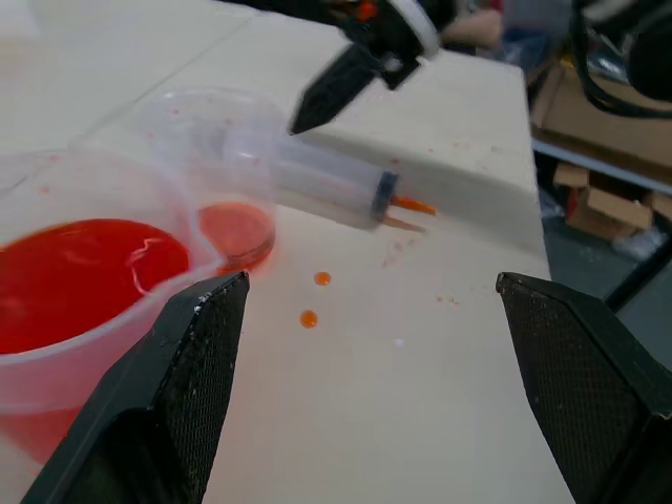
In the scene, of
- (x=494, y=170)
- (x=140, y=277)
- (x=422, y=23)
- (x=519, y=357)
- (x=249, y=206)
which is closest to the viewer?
(x=519, y=357)

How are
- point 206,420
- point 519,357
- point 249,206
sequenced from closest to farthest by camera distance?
point 206,420 → point 519,357 → point 249,206

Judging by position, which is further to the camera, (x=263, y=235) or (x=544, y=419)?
(x=263, y=235)

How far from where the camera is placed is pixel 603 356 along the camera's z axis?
0.066 m

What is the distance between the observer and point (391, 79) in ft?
0.890

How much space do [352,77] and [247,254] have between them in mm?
131

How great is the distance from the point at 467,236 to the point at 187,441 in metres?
0.283

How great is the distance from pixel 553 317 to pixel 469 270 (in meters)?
0.217

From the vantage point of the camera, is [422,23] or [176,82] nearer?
[422,23]

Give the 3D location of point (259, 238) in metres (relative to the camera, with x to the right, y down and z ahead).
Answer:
(-0.048, -0.010, 0.263)

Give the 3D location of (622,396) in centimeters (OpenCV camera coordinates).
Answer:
(4.3, 2.1, 6.1)

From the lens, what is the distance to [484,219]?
0.333 m

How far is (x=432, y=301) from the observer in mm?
265

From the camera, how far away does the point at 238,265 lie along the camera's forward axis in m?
0.252

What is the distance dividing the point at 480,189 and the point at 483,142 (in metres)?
0.089

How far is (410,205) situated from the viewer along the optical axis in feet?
1.088

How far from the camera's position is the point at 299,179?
33.1cm

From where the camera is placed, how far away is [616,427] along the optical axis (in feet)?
0.205

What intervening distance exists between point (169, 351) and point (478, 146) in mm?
411

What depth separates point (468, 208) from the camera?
34.0 cm

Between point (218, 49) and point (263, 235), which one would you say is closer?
point (263, 235)

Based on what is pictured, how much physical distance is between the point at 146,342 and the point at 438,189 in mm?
316

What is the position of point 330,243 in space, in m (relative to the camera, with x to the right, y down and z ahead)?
(-0.004, -0.008, 0.291)
